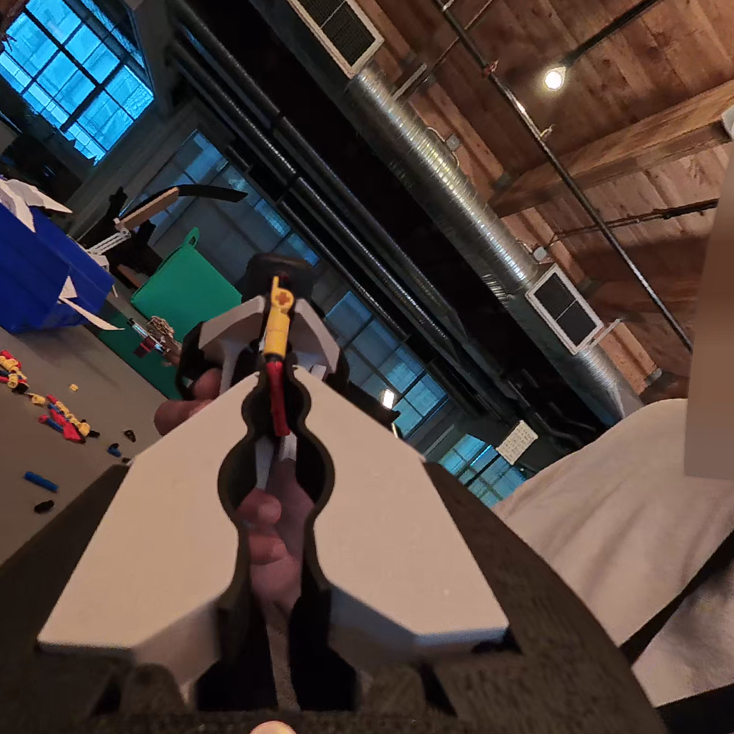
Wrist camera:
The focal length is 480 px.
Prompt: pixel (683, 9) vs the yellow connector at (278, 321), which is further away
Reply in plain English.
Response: Of pixel (683, 9) and the yellow connector at (278, 321), the more distant from the viewpoint is pixel (683, 9).

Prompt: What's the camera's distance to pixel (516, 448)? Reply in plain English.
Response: Pixel (516, 448) lies at roughly 410.6 cm from the camera.

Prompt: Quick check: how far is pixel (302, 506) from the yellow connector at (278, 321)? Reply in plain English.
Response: Between pixel (302, 506) and the yellow connector at (278, 321), the distance is 14.3 cm.

